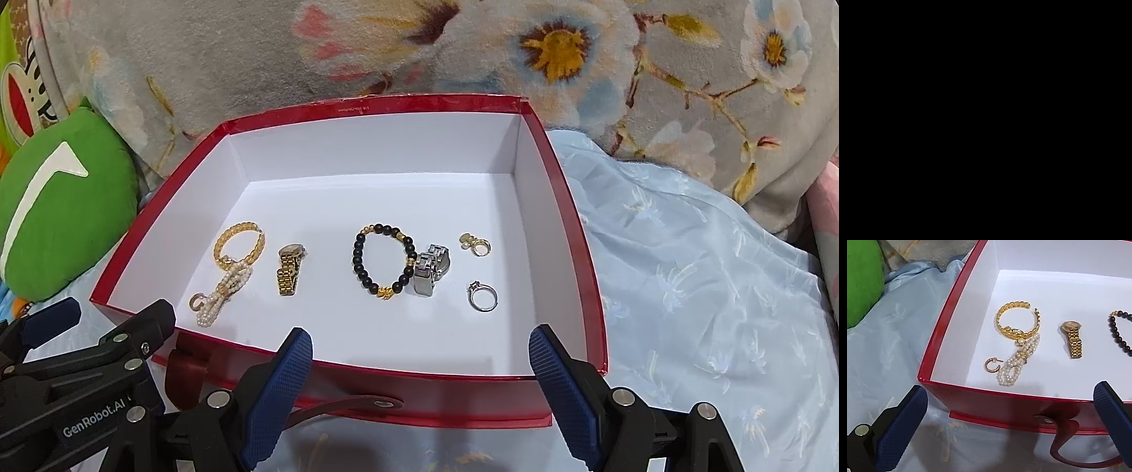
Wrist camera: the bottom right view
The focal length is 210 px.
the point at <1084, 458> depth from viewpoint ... 0.172 m
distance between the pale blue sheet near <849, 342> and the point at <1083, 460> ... 0.370 m
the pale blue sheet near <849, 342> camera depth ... 0.299 m
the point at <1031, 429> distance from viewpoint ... 0.197 m
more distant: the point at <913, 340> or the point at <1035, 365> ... the point at <913, 340>
